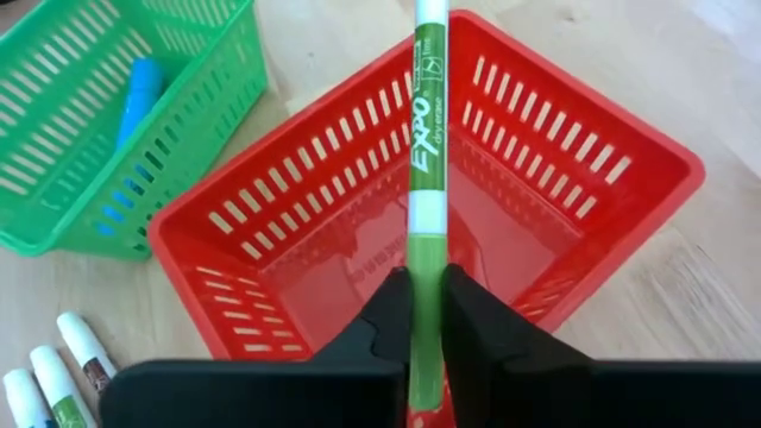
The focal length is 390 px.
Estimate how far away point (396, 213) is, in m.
0.186
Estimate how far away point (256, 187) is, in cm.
15.7
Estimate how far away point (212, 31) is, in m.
0.218
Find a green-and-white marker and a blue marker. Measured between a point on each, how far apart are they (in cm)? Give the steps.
Green-and-white marker: pixel (425, 142), depth ≈ 10.7 cm
Blue marker: pixel (136, 96), depth ≈ 22.3 cm
Gap in the image plane ≈ 16.4 cm
Depth gap = 22.3 − 10.7 = 11.6 cm
Distance = √(gap in the image plane² + depth gap²) = √(16.4² + 11.6²) = 20.1 cm
